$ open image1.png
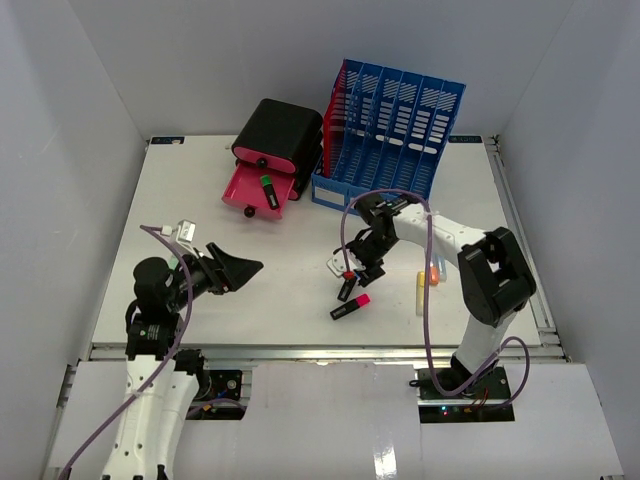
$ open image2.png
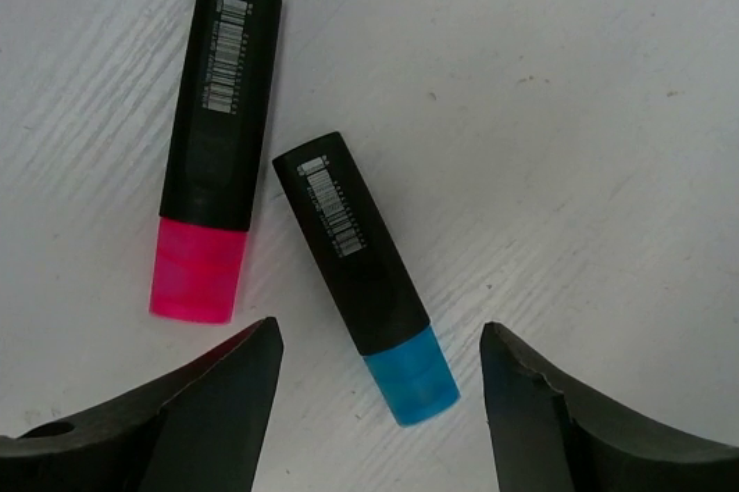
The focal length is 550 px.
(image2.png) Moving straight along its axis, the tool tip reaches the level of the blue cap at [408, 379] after 1 cm.
